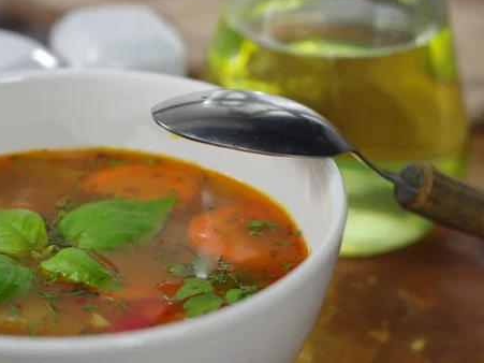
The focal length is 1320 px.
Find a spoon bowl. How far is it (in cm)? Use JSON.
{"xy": [250, 124], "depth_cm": 39.7}
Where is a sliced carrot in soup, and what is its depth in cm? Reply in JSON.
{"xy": [143, 183], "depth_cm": 42.9}
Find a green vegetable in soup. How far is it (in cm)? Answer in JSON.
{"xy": [115, 222], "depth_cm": 39.0}
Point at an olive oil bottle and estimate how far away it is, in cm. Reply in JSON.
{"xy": [356, 88], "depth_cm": 45.6}
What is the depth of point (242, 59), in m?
0.481
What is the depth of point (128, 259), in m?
0.382
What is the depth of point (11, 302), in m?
0.359
